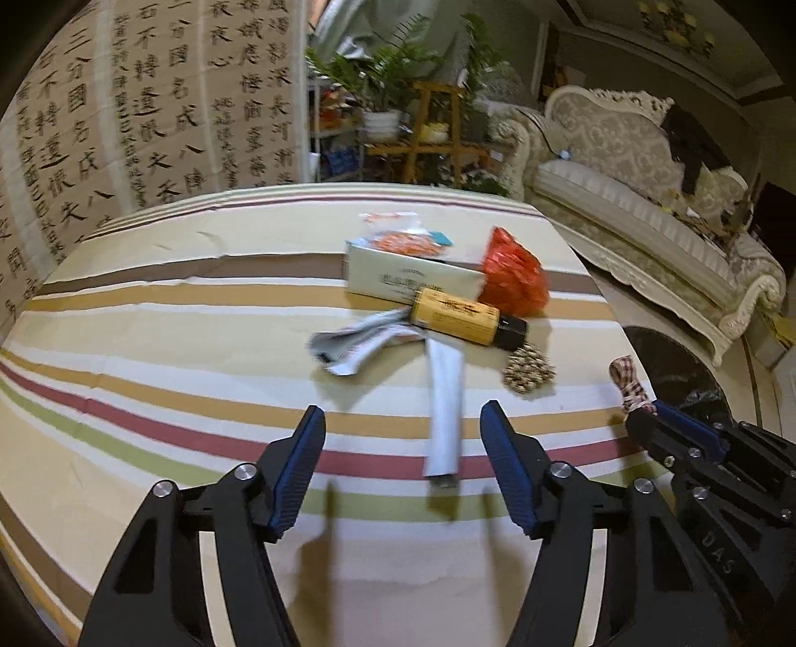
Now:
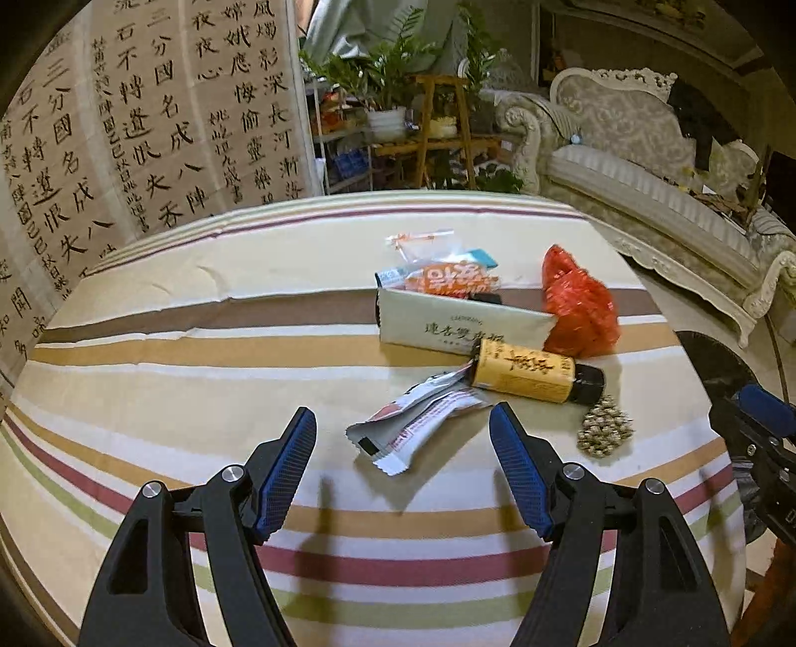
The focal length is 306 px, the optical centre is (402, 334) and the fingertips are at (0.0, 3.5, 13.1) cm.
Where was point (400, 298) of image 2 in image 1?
[361, 252]
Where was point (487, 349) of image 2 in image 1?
[426, 293]
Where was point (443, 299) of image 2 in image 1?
[395, 255]
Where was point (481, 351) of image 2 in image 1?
[421, 294]
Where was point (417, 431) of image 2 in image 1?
[363, 347]
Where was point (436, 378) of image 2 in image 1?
[382, 313]
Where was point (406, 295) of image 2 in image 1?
[365, 250]
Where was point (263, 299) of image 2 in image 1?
[255, 257]
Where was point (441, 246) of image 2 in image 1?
[403, 223]
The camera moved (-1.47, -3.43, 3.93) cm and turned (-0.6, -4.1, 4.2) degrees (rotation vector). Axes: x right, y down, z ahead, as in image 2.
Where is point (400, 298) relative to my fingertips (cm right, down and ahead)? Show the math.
Same point in image 1: (361, 252)
Lens distortion: small
Without the rotation = (361, 252) rotated by (0.6, 4.1, -4.2) degrees = (377, 252)
Parallax in y = 252 - 298 = -46 px
Pixels from centre = 252 - 334 = -82 px
Depth = (focal length * move down - pixels from centre * move ahead) / parallax = (306 * (-3.43) - (-82) * 3.93) / (-46) = (-1049.58 - (-322.26)) / (-46) = -727.32 / (-46) = 15.8 cm
Right of the camera = (x - centre x) * depth / focal length = (400 - 402) * 15.8 / 306 = -0.1 cm
Down from the camera = (y - centre y) * depth / focal length = (298 - 334) * 15.8 / 306 = -1.9 cm
From the fingertips = (right, down, depth) - fingertips = (-0.1, -1.9, 15.8) - (0.0, 3.5, 13.1) = (-0.1, -5.4, 2.7) cm
Would the fingertips close on that exact spot? no
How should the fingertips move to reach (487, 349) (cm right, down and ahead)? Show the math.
Same point in image 1: (426, 293)
Lens distortion: small
Without the rotation = (426, 293) rotated by (0.6, 4.1, -4.2) degrees = (445, 287)
Parallax in y = 287 - 349 = -62 px
Pixels from centre = 287 - 334 = -47 px
Depth = (focal length * move down - pixels from centre * move ahead) / parallax = (306 * (-3.43) - (-47) * 3.93) / (-62) = (-1049.58 - (-184.71)) / (-62) = -864.87 / (-62) = 13.9 cm
Right of the camera = (x - centre x) * depth / focal length = (487 - 402) * 13.9 / 306 = 3.9 cm
Down from the camera = (y - centre y) * depth / focal length = (349 - 334) * 13.9 / 306 = 0.7 cm
From the fingertips = (right, down, depth) - fingertips = (3.9, 0.7, 13.9) - (0.0, 3.5, 13.1) = (3.9, -2.8, 0.8) cm
Would the fingertips close on that exact spot? no
